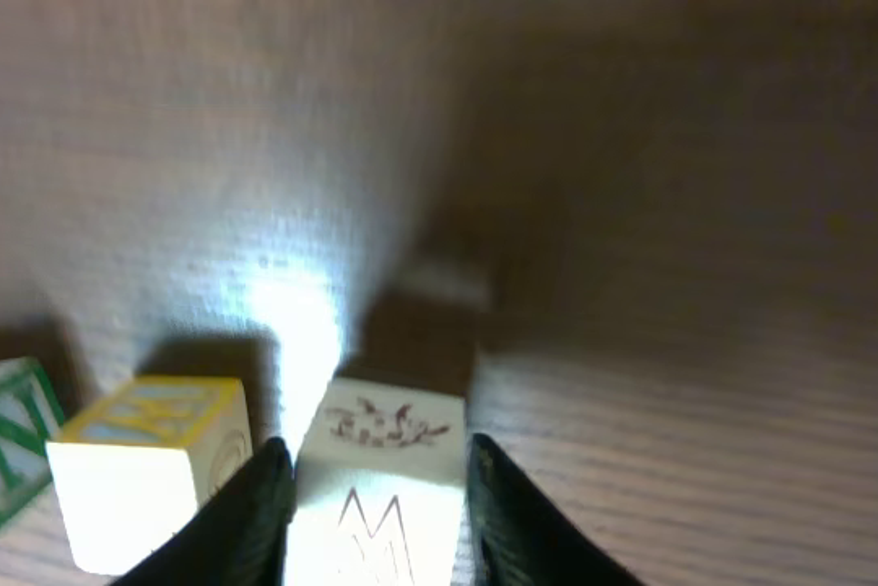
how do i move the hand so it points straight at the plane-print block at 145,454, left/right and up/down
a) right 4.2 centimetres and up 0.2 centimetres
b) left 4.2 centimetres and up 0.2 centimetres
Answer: b)
